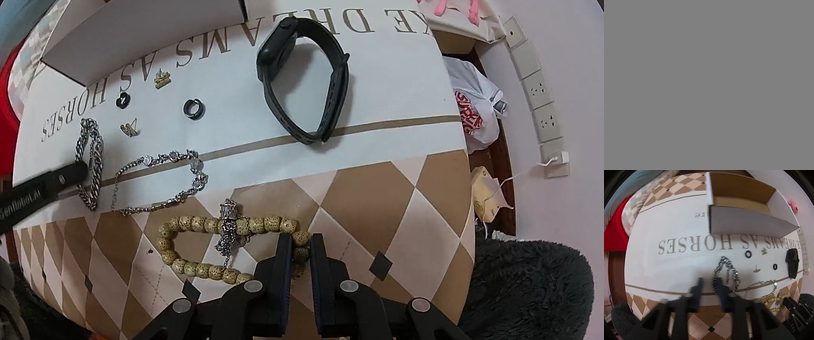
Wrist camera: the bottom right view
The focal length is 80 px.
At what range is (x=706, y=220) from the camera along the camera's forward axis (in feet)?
0.479

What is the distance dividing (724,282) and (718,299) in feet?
0.106

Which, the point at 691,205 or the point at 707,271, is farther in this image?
the point at 691,205

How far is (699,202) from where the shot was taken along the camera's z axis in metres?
0.154

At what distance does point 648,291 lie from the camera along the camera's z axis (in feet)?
0.415

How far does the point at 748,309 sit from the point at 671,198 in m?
0.285

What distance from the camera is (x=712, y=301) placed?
0.125 meters

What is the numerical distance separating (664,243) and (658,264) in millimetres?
43

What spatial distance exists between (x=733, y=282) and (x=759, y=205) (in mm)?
212

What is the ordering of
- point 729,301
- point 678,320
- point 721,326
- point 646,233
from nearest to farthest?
point 678,320 → point 729,301 → point 721,326 → point 646,233

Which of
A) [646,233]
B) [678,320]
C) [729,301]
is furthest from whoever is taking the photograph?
[646,233]

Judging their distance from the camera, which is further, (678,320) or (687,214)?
(687,214)

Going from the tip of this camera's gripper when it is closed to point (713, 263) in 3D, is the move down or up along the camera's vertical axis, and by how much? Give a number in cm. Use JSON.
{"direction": "up", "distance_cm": 2.7}

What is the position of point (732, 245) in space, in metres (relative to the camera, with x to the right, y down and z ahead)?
(0.040, -0.023, 0.138)

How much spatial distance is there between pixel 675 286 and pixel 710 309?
2.96 inches

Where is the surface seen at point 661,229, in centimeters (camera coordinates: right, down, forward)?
(-10.5, -6.4, 14.5)

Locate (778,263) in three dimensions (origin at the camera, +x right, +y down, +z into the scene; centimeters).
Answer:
(15.6, 1.2, 13.2)

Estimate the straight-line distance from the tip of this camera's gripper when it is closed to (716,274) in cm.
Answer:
1.5

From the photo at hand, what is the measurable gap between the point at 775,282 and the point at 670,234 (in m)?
0.245

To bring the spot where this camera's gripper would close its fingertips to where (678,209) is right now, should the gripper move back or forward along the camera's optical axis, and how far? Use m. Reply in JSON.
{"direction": "forward", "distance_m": 0.022}

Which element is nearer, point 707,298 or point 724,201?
point 707,298

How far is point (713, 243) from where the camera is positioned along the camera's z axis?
0.139 metres

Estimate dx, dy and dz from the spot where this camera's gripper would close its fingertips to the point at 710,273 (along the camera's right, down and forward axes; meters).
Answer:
(0.002, -0.010, 0.001)

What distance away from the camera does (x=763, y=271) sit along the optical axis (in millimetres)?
131

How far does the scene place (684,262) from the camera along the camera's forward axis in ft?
0.443

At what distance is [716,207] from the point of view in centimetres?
7.2

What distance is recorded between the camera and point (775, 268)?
0.428 ft
